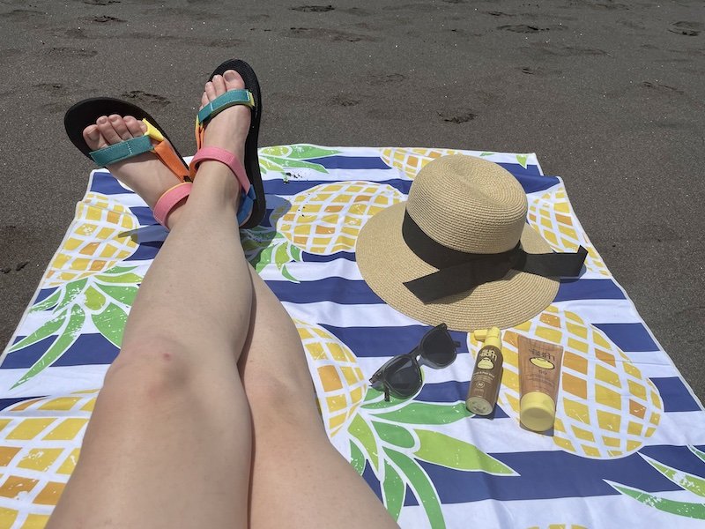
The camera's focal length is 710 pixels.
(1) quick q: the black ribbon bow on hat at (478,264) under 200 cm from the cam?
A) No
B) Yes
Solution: B
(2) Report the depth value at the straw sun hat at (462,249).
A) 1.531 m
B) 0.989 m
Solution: B
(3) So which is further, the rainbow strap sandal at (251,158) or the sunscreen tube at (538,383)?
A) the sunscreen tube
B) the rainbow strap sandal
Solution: B
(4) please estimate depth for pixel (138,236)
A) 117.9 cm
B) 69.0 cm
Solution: A
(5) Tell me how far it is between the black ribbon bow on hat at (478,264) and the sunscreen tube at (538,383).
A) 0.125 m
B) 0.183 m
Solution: B
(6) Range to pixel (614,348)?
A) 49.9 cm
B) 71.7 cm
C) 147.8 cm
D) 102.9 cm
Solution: D
